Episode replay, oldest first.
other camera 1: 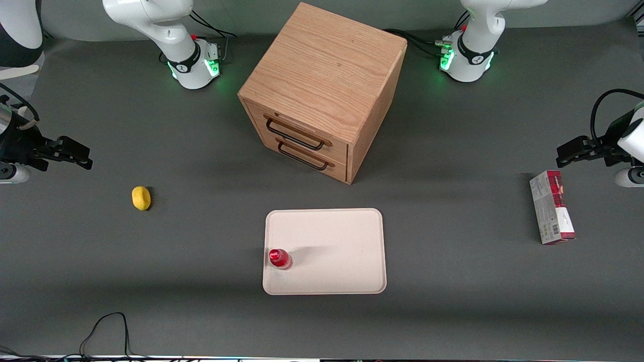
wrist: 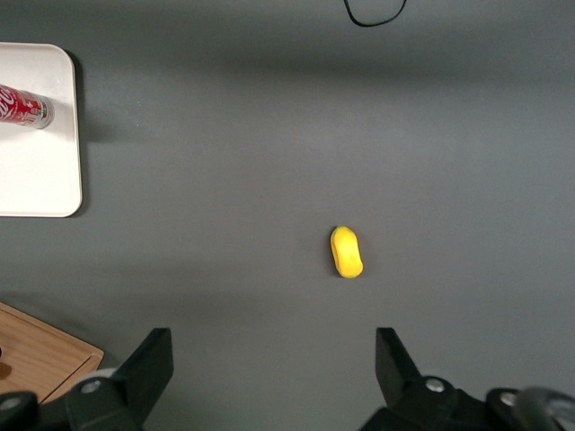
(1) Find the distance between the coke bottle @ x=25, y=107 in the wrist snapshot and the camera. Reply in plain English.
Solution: The photo places the coke bottle @ x=25, y=107 in the wrist snapshot at a depth of 0.482 m.
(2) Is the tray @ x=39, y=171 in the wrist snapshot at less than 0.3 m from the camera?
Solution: no
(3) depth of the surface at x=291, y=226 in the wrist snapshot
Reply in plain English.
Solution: The scene depth at the surface at x=291, y=226 in the wrist snapshot is 0.587 m.
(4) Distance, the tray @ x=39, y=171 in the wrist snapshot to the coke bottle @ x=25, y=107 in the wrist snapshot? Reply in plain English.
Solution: Taking depth into account, the tray @ x=39, y=171 in the wrist snapshot and the coke bottle @ x=25, y=107 in the wrist snapshot are 0.116 m apart.
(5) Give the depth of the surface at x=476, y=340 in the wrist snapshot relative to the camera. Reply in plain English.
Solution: In camera coordinates, the surface at x=476, y=340 in the wrist snapshot has a depth of 0.630 m.
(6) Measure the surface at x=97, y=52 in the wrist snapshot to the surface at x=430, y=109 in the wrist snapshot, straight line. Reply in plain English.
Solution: Taking depth into account, the surface at x=97, y=52 in the wrist snapshot and the surface at x=430, y=109 in the wrist snapshot are 0.542 m apart.
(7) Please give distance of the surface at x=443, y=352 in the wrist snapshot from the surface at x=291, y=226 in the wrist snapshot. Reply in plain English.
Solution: From the surface at x=443, y=352 in the wrist snapshot to the surface at x=291, y=226 in the wrist snapshot it is 0.365 m.
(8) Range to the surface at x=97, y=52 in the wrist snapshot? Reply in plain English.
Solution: Along the camera's viewing axis, the surface at x=97, y=52 in the wrist snapshot is 0.538 m out.
